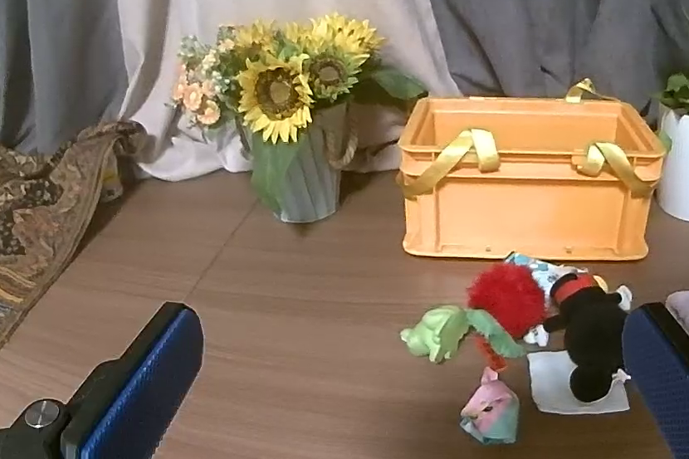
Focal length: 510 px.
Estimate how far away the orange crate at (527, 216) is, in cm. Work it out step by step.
Real size ≈ 28.6 cm
Edges: (398, 173), (662, 173)
Size in pixels = 662 - 398 = 264 px
Distance = focal length × real size / size in pixels = 510 × 28.6 / 264 = 55.2 cm
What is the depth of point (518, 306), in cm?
42.6
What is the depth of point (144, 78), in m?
0.78
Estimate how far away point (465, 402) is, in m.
0.39
